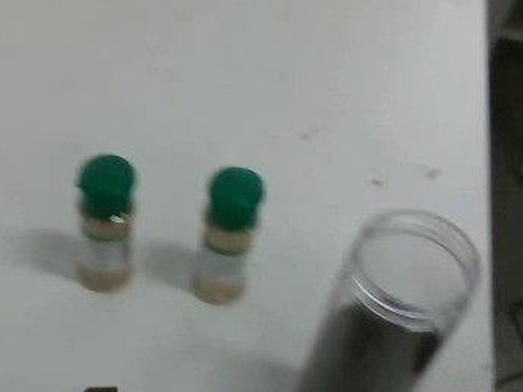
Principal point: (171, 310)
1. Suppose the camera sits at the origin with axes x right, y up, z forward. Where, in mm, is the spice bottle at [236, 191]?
(39, 73, 558)
